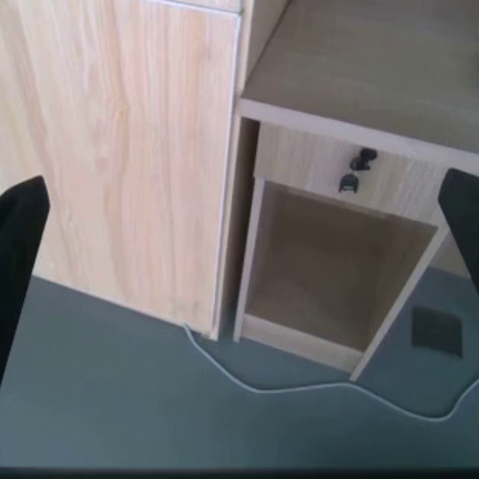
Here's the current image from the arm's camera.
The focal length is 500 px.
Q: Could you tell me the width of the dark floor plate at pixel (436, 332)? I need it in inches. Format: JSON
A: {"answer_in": 4.2}
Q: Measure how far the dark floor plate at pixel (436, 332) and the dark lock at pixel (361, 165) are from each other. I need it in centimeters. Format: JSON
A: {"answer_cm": 65.1}
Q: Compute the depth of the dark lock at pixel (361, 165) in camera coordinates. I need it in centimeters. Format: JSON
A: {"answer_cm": 60.9}
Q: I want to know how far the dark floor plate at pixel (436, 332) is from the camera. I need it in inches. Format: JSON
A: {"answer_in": 42.6}
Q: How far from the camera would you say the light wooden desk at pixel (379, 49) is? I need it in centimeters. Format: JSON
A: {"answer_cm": 67.3}
